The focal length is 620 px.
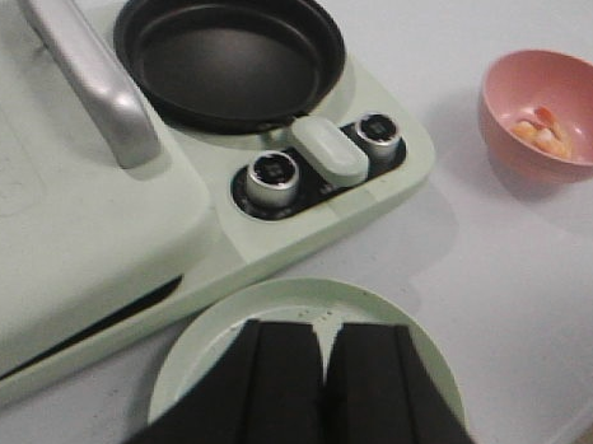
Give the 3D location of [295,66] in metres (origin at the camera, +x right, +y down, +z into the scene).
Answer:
(0.000, -0.121, 0.488)

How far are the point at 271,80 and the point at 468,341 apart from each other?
0.240 metres

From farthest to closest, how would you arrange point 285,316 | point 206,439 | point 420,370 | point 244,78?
point 244,78 > point 285,316 > point 420,370 > point 206,439

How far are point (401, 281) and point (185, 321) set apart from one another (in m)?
0.156

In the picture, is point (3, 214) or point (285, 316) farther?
point (285, 316)

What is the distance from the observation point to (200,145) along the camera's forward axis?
424 millimetres

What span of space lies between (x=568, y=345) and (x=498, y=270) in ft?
0.236

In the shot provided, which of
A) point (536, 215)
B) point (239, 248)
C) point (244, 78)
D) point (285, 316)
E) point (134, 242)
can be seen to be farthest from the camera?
point (536, 215)

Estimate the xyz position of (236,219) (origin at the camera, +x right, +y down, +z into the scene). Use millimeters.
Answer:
(-38, -2, 391)

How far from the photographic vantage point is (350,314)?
1.386 feet

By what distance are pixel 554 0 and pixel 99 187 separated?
0.587 meters

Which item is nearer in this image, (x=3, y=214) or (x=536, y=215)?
(x=3, y=214)

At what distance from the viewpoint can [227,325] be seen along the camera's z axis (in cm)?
40.2

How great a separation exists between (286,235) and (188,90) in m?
0.143

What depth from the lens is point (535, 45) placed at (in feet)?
2.107

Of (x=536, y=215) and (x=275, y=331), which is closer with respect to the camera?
(x=275, y=331)

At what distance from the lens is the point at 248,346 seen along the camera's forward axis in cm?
10.5

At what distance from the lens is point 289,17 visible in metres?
0.510

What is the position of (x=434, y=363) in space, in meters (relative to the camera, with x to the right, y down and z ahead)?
(0.089, 0.091, 0.397)

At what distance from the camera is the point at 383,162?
432 millimetres

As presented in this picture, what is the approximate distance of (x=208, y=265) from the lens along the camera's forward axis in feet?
1.211

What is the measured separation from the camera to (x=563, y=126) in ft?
1.788

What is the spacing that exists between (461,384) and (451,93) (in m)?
0.290
